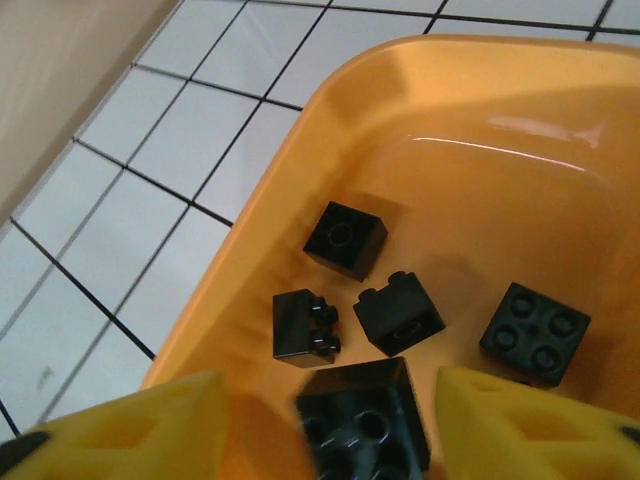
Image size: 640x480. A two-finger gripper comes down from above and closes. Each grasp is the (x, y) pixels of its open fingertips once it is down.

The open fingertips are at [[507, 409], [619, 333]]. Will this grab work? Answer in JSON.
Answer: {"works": false, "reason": "slips"}

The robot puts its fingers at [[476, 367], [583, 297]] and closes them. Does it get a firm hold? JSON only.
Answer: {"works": true}

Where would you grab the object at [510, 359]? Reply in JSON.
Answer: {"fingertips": [[484, 425], [575, 261]]}

